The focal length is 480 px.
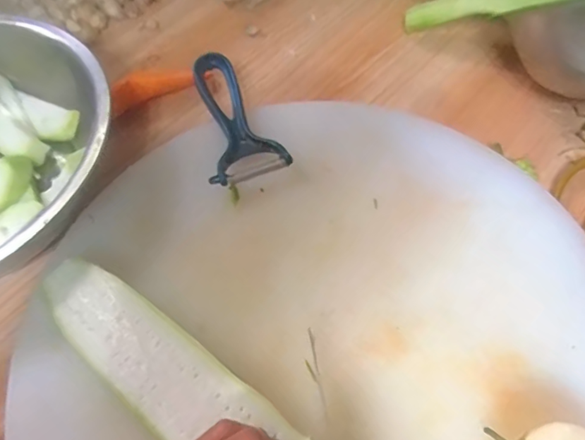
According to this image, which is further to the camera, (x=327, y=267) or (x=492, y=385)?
(x=327, y=267)

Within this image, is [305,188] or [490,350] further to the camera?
[305,188]

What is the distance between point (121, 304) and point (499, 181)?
30.4 centimetres

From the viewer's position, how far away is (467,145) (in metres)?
0.410

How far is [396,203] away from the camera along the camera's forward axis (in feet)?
1.254

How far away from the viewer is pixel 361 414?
0.976 ft

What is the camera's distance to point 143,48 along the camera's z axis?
0.525 m

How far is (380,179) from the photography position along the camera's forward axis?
0.392m

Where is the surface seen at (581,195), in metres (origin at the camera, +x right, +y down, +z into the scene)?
(0.249, -0.021, 0.412)

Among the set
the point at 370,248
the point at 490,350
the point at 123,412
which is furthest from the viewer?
the point at 370,248

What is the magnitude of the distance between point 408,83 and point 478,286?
0.242 m

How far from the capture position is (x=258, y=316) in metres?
0.336

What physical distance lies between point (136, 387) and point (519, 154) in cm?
37.6

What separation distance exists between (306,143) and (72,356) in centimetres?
24.2

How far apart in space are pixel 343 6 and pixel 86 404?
1.586ft

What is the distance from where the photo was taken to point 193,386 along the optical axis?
289 millimetres

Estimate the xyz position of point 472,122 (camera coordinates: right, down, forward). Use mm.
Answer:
(176, -95, 468)

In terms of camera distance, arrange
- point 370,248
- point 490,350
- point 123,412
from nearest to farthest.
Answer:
point 123,412 < point 490,350 < point 370,248

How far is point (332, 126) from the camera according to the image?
1.392ft

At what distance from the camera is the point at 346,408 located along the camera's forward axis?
0.977ft

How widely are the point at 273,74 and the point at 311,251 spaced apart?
221 mm

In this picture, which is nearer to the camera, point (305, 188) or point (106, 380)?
point (106, 380)

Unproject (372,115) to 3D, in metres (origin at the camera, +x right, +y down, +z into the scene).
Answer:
(0.072, -0.094, 0.431)
